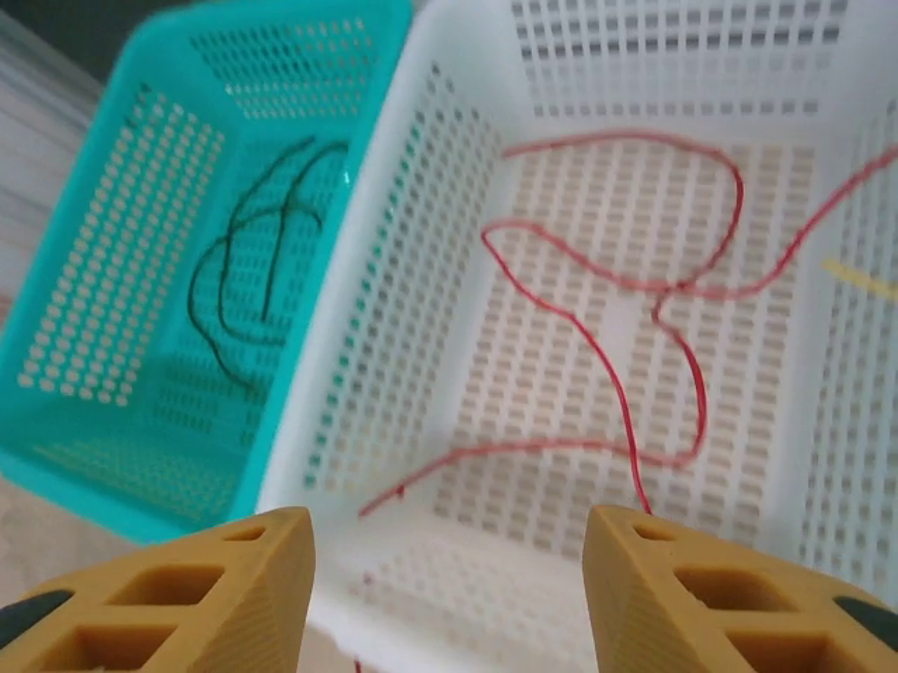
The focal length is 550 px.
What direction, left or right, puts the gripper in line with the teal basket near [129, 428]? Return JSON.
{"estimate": "left"}

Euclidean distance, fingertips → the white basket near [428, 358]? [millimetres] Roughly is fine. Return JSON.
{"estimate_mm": 245}

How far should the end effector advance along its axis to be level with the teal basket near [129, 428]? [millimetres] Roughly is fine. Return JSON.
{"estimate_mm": 288}

